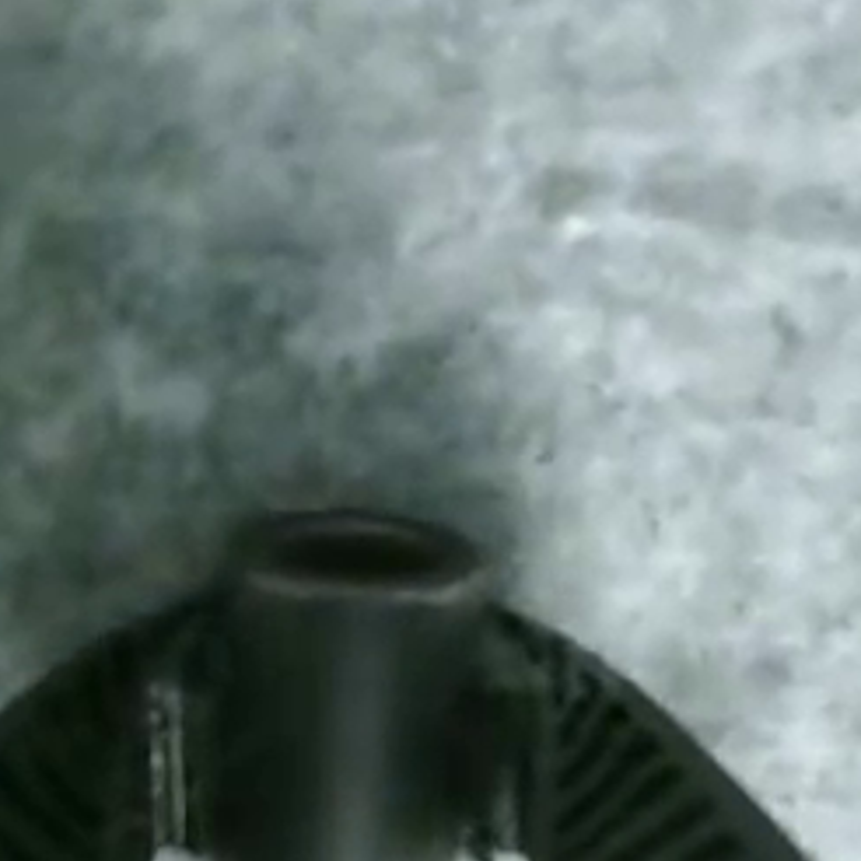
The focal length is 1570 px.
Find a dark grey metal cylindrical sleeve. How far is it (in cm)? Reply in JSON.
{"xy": [355, 614], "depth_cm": 10.1}
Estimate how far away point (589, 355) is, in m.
0.117
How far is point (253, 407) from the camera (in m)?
0.116
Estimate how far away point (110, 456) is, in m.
0.115
